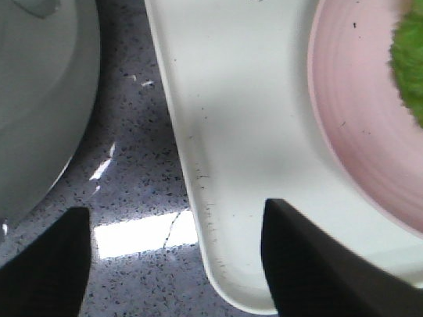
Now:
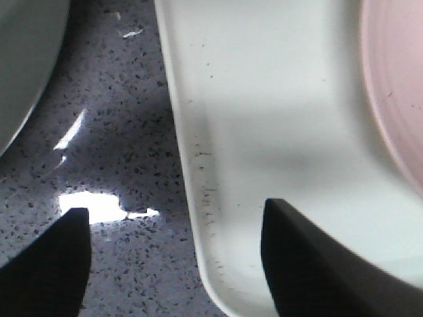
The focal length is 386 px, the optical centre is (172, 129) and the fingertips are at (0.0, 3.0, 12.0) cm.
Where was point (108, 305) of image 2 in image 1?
[137, 300]
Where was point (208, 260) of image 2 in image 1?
[212, 260]
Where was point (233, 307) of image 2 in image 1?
[234, 297]
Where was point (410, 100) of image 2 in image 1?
[360, 127]
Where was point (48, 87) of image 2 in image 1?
[86, 132]
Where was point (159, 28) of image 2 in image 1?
[163, 83]
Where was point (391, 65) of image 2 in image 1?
[342, 102]
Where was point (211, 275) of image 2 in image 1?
[215, 272]
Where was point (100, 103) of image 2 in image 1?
[123, 142]
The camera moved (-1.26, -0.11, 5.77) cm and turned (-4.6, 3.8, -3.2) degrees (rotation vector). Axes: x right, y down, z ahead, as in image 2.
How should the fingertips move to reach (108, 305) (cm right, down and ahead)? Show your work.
Same point in image 1: (137, 300)
Lens distortion: small
Corrected for the turn = (137, 300) rotated by (4.6, -3.8, 3.2) degrees = (104, 263)
Shift in y = 263 − 305 = -42 px
Pixels from centre = 263 − 129 = 134 px
Depth = (focal length × move down − pixels from centre × move ahead) / shift = (386 × (-0.11) − 134 × 5.77) / (-42) = (-42.46 − 773.18) / (-42) = -815.64 / (-42) = 19.4 cm
Right of the camera = (x − centre x) × depth / focal length = (108 − 172) × 19.4 / 386 = -3.2 cm
Down from the camera = (y − centre y) × depth / focal length = (305 − 129) × 19.4 / 386 = 8.8 cm
From the fingertips = (right, down, depth) − fingertips = (-3.2, 8.8, 19.4) − (0.0, 3.0, 12.0) = (-3.2, 5.8, 7.4) cm
Between the fingers? no
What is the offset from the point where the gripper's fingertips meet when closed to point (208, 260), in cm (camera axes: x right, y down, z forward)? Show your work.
Same point in image 1: (212, 260)
Lens distortion: small
Corrected for the turn = (212, 260) rotated by (4.6, -3.8, 3.2) degrees = (179, 227)
Shift in y = 227 − 260 = -33 px
Pixels from centre = 227 − 129 = 98 px
Depth = (focal length × move down − pixels from centre × move ahead) / shift = (386 × (-0.11) − 98 × 5.77) / (-33) = (-42.46 − 565.46) / (-33) = -607.92 / (-33) = 18.4 cm
Right of the camera = (x − centre x) × depth / focal length = (208 − 172) × 18.4 / 386 = 1.7 cm
Down from the camera = (y − centre y) × depth / focal length = (260 − 129) × 18.4 / 386 = 6.2 cm
From the fingertips = (right, down, depth) − fingertips = (1.7, 6.2, 18.4) − (0.0, 3.0, 12.0) = (1.7, 3.2, 6.4) cm
Between the fingers? no
